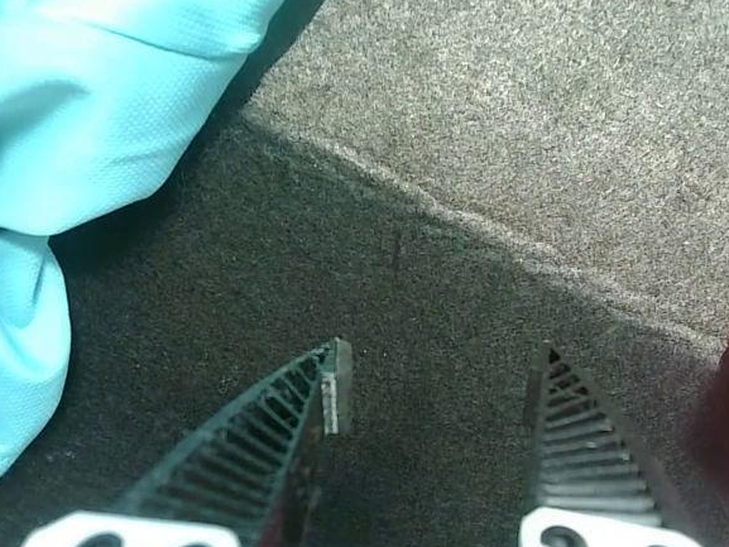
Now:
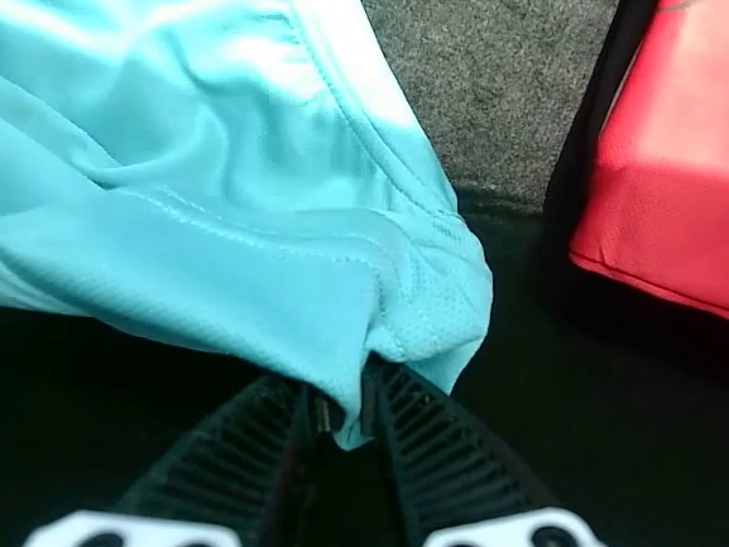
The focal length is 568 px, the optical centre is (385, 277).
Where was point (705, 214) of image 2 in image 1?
out of view
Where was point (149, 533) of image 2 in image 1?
on the gripper
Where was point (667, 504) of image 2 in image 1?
out of view
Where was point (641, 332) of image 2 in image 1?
out of view
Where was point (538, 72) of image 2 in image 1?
out of view
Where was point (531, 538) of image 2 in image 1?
on the gripper
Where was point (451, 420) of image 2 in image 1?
on the gripper
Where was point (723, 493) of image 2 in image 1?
out of view
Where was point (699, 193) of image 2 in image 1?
out of view
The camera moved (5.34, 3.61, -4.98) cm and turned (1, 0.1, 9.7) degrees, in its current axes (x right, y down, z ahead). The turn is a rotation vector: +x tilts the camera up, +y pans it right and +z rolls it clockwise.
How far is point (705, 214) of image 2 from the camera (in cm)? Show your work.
Match in image 1: out of view, so can't triangulate
Depth by eye ≈ 19.0 cm
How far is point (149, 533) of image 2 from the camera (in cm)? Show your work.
Match in image 1: it moves with the camera, so can't triangulate
Depth by eye ≈ 7.5 cm
